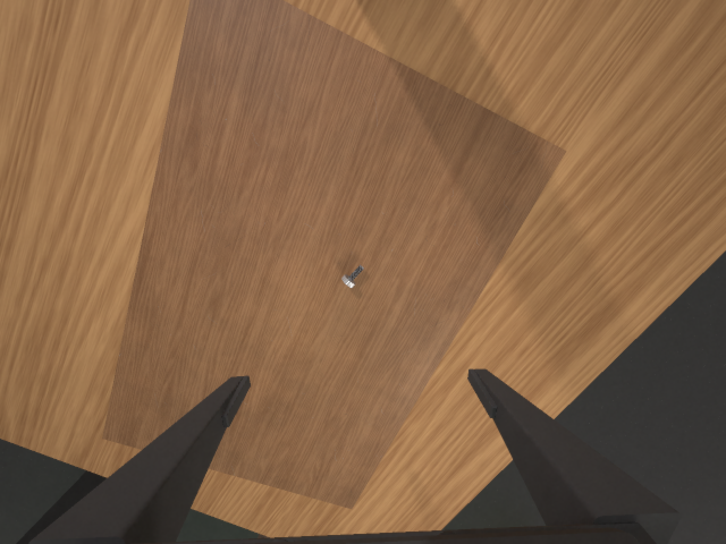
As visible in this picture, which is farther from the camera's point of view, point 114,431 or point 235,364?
point 114,431

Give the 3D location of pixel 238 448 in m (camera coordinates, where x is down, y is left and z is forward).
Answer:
(0.218, 0.154, 0.330)

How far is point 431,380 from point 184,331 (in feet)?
0.91

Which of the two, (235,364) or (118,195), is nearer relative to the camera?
(118,195)

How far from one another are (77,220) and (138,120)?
0.11 metres

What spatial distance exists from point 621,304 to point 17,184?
594mm

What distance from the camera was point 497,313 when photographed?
0.28m

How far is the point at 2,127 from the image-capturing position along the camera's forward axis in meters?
0.23

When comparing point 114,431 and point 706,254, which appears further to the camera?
point 114,431

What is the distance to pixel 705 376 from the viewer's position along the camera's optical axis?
1.22 metres

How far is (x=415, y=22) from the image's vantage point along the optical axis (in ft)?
0.69

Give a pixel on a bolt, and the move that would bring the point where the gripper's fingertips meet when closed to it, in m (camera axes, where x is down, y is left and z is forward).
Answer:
[352,277], offset (-0.044, 0.009, 0.134)

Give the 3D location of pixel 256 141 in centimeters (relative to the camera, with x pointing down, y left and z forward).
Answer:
(-11.3, 9.2, 23.1)

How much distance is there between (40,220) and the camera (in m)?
0.25

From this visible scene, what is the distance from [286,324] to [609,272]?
337 mm

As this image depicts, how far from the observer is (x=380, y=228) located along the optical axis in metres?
0.25

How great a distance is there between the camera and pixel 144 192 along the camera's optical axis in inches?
9.54

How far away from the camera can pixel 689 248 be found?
0.873 feet
